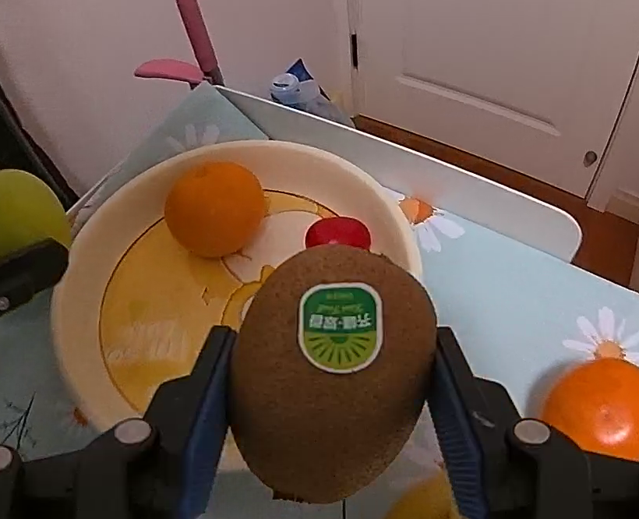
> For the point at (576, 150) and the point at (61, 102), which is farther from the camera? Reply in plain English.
My answer is the point at (576, 150).
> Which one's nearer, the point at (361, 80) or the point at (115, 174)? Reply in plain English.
Looks like the point at (115, 174).
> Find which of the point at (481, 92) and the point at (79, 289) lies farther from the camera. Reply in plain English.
Looks like the point at (481, 92).
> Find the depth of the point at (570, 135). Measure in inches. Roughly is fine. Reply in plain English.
That's 43 in.
